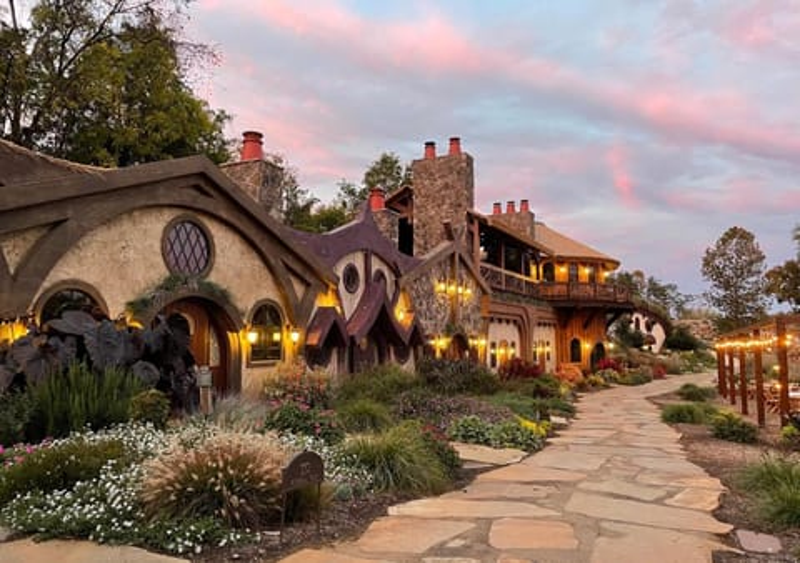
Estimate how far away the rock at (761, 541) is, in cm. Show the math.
Edge pixels: (736, 538), (782, 547)
True size ≈ 41.2 cm
Apparent size = √((782 − 736)² + (547 − 538)²) = 47 px
Focal length ≈ 600 px
Depth = focal length × true size / apparent size = 600 × 41.2 / 47 = 526.0 cm
